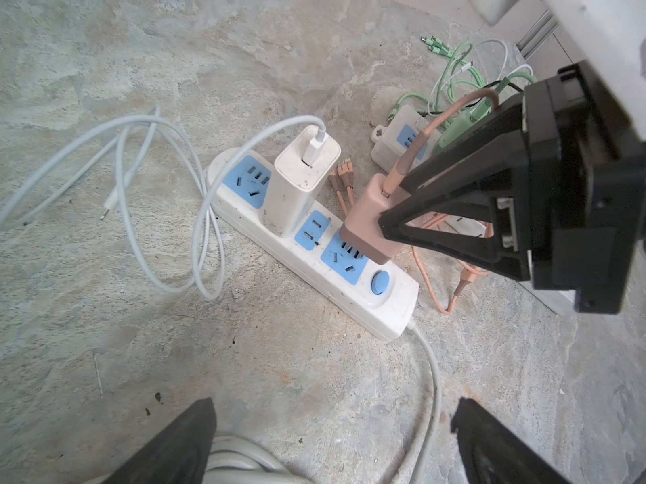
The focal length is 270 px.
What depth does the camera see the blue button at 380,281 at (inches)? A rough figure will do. Approximately 8in
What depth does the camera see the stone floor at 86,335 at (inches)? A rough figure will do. Approximately 7in
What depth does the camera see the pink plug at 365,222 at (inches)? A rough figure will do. Approximately 7in
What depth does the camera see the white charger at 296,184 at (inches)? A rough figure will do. Approximately 6in
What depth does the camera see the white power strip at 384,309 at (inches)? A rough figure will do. Approximately 8in
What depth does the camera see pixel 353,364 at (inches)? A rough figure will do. Approximately 8in
